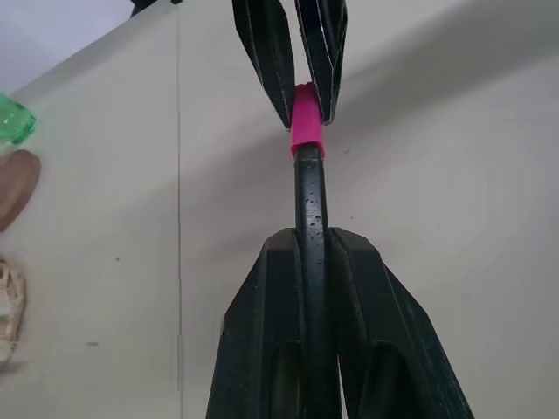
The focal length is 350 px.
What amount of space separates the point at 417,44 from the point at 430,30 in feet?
0.05

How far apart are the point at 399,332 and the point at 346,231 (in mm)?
36

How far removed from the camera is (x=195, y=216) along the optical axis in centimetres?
29.5

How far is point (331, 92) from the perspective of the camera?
0.12 m

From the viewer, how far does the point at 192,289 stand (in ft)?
0.87

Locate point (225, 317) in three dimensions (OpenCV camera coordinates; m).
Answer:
(-0.011, 0.021, 0.068)

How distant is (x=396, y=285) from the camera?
7.0 centimetres

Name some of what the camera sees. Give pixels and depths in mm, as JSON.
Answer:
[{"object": "black marker", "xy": [309, 201], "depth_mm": 98}]

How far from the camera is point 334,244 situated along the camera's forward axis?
88 mm

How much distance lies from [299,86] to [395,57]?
7.05 inches

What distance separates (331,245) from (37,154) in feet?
1.85

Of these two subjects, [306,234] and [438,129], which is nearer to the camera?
[306,234]

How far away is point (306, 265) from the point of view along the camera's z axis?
86 mm

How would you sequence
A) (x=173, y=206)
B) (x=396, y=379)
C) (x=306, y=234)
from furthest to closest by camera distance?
(x=173, y=206)
(x=306, y=234)
(x=396, y=379)

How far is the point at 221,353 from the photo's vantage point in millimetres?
61

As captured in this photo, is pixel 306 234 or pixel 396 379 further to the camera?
pixel 306 234

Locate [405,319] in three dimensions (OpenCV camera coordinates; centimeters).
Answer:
(2.3, 2.0, 6.4)

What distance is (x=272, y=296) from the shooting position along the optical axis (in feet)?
0.22
